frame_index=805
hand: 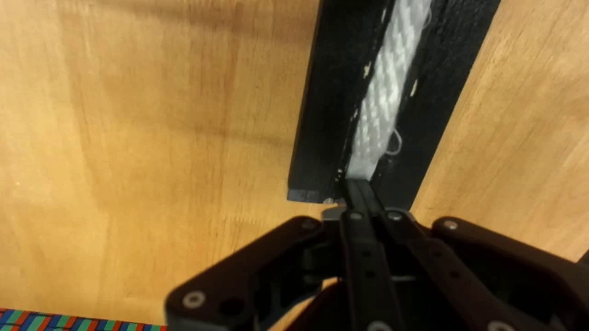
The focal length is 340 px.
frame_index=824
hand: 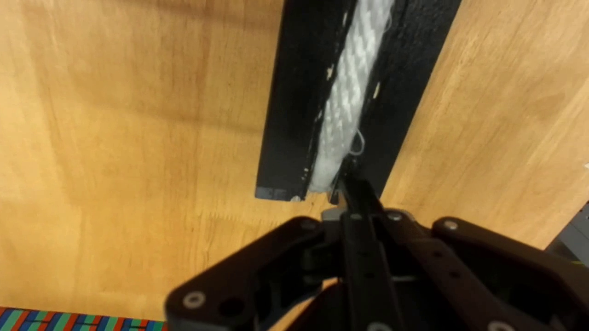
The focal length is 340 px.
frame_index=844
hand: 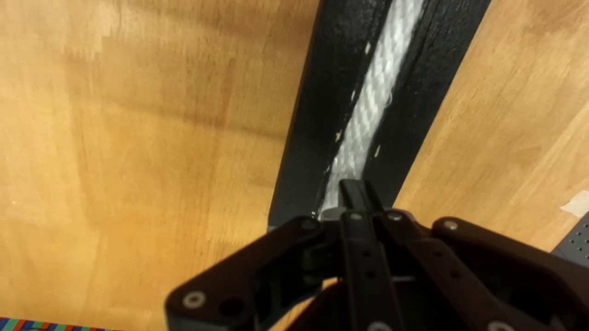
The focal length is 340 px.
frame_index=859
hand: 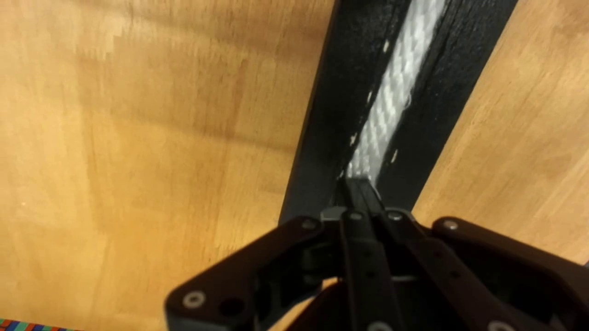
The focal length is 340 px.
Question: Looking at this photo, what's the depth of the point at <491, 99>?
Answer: 20.8cm

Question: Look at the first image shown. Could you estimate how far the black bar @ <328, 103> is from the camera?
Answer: 14.8cm

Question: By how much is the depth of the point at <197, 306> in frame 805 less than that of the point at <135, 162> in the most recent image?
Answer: 15.0cm

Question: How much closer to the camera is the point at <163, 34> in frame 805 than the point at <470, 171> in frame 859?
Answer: 4.9cm

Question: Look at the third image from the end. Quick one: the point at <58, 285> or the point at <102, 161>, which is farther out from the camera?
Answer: the point at <58, 285>

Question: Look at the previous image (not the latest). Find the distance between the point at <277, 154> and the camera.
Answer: 23.9cm

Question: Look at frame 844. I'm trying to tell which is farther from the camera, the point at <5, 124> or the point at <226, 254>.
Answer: the point at <226, 254>

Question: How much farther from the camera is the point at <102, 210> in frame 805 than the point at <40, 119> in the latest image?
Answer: 3.5cm

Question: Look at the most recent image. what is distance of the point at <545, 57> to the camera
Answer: 19.5cm

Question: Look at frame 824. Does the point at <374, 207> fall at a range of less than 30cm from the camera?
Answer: yep

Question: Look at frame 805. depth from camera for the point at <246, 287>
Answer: 9.0cm

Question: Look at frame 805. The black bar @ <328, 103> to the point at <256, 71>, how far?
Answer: 6.9cm

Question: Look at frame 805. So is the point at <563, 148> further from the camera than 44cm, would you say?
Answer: nope

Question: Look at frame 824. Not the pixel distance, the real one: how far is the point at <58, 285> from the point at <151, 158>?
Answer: 17.0cm

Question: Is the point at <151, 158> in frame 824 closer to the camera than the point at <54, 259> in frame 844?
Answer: yep

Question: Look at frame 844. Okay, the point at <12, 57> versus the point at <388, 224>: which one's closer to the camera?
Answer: the point at <388, 224>

